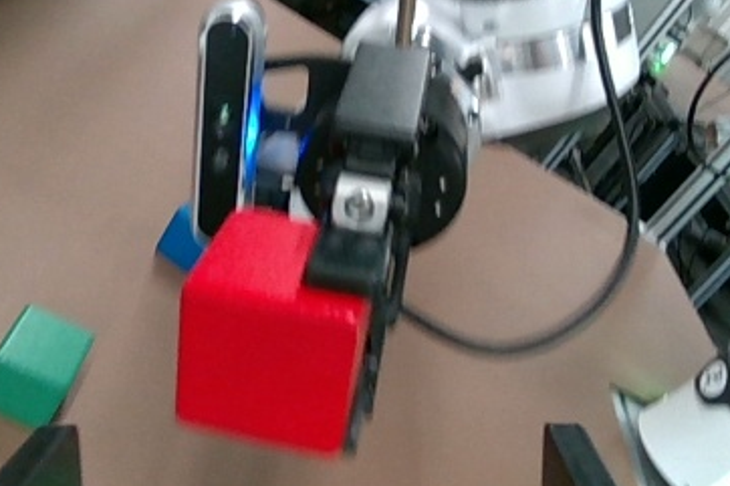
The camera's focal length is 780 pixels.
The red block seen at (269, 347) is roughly 66 mm across.
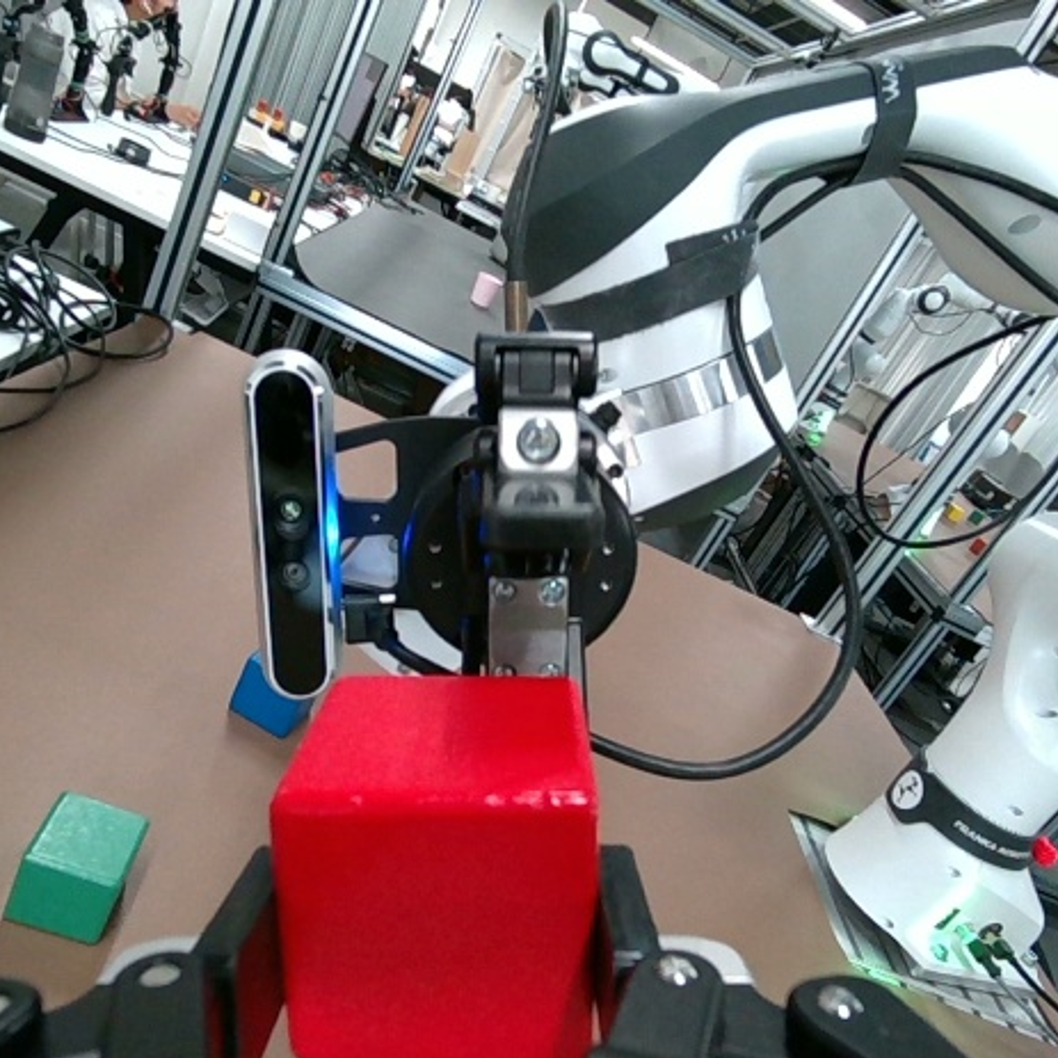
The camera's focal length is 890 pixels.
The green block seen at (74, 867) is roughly 51 mm across.
